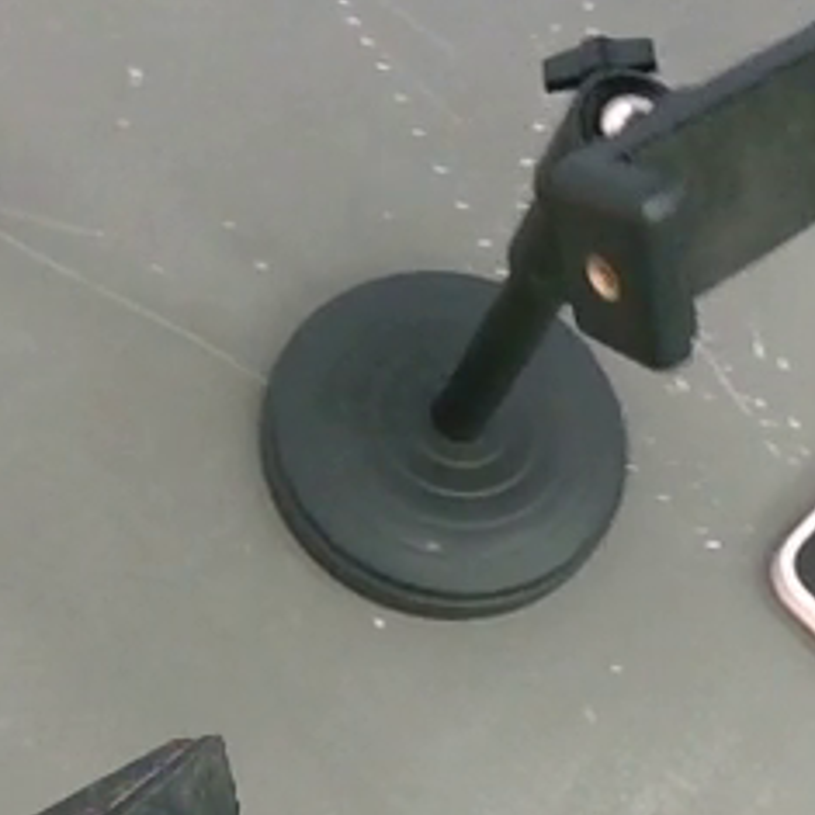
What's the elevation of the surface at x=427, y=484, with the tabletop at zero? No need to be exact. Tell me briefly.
Measured up from the tabletop, the surface at x=427, y=484 is at 16 mm.
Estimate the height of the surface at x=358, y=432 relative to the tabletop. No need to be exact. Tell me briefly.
Relative to the tabletop, the height of the surface at x=358, y=432 is 16 mm.
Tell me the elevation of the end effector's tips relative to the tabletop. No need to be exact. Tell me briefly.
The fingertips are 239 mm off the tabletop.
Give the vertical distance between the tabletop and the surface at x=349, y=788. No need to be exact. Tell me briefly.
The surface at x=349, y=788 is 0 mm above the tabletop.
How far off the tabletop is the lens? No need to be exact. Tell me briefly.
The lens's height over the tabletop is 380 mm.
